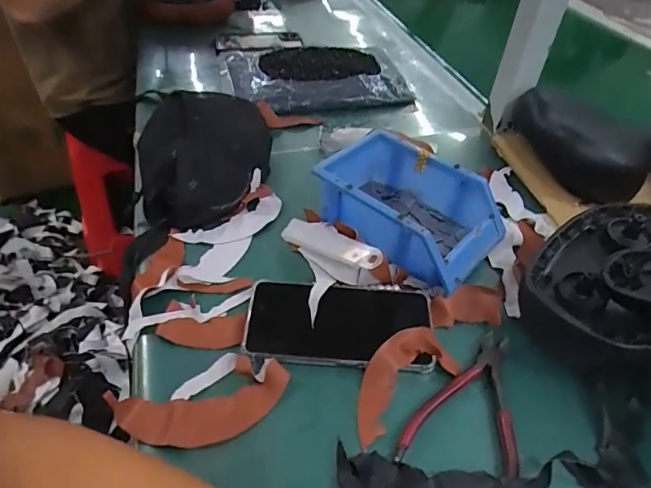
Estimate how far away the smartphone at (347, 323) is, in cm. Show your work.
Edge pixels: (247, 317), (430, 327)
Actual span parallel to the image plane ≈ 16.2 cm
Span in pixels = √((430 − 247)² + (327 − 317)²) = 183 px
Focal length ≈ 460 px
Distance = focal length × actual span ÷ span in pixels = 460 × 16.2 ÷ 183 = 40.7 cm
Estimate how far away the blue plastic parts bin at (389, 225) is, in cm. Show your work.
Edge pixels: (329, 156), (485, 257)
Actual span parallel to the image plane ≈ 19.4 cm
Span in pixels = √((485 − 329)² + (257 − 156)²) = 186 px
Distance = focal length × actual span ÷ span in pixels = 460 × 19.4 ÷ 186 = 48.0 cm
